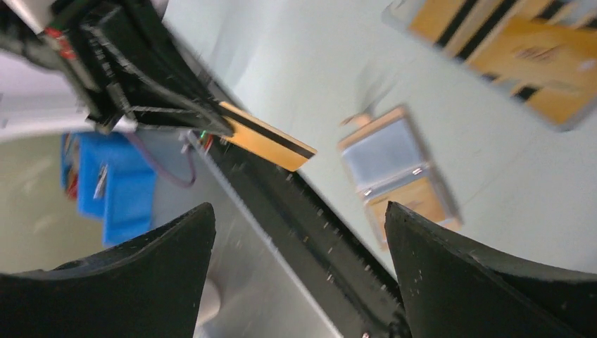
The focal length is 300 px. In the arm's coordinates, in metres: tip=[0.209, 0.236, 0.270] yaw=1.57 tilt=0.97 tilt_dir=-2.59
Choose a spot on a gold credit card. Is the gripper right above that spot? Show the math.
Gold credit card: pixel (258, 137)
Where the gripper would land: (434, 167)
Gap right in the picture ≈ -0.094 m
Gap up in the picture ≈ 0.033 m
Picture right, in the arm's axes = (cos(yaw), sin(yaw)) = (cos(1.57), sin(1.57)) = (0.001, 1.000)
Picture up, in the arm's axes = (-sin(yaw), cos(yaw)) = (-1.000, 0.001)
Move = gap right × picture right + gap up × picture up = -0.094 × (0.001, 1.000) + 0.033 × (-1.000, 0.001) = (-0.033, -0.094) m
Goal = tip + move = (0.209, 0.236) + (-0.033, -0.094) = (0.176, 0.142) m
Length of the move = √((-0.033)² + (-0.094)²) = 0.100 m
Lined up (within 0.02 m)? 0.100 ≥ 0.02, so no
